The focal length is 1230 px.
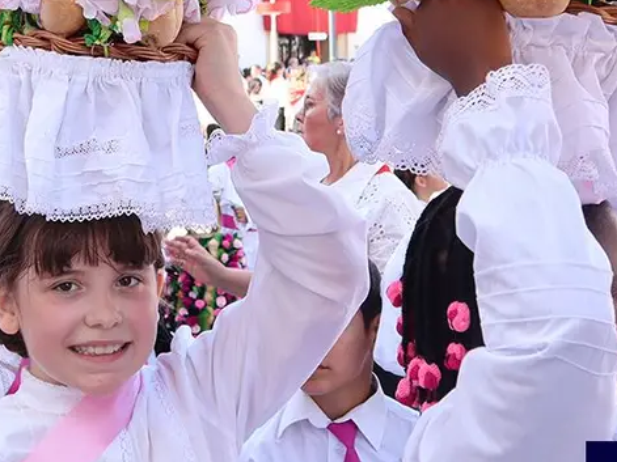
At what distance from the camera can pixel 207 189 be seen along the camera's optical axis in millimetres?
1825

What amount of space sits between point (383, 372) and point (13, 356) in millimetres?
1614

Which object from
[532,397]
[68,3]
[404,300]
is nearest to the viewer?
[532,397]

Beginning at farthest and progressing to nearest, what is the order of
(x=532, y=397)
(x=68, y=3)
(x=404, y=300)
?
(x=404, y=300) → (x=68, y=3) → (x=532, y=397)

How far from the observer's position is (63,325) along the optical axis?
1826 millimetres

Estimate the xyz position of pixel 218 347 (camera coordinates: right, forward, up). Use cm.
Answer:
(-15, 200, -19)

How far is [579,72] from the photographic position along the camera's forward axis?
1.72 meters

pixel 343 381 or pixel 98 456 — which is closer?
pixel 98 456

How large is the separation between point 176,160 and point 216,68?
16 centimetres

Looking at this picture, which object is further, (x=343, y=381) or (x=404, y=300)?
(x=343, y=381)

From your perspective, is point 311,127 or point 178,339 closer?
point 178,339

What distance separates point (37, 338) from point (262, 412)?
39 centimetres

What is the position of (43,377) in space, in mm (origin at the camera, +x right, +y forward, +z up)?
(-418, 1926, -232)

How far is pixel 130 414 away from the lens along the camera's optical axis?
1.94 meters

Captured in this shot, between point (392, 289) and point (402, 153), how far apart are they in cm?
62

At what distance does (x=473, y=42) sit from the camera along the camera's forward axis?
1.64m

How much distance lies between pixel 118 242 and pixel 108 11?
1.17ft

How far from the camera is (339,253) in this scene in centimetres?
185

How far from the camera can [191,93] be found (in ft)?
6.12

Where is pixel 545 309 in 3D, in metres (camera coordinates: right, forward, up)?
(0.28, 1.45, -0.09)

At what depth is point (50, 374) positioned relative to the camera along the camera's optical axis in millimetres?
1901

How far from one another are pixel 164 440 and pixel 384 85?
0.65m

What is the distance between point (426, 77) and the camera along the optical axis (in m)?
1.71
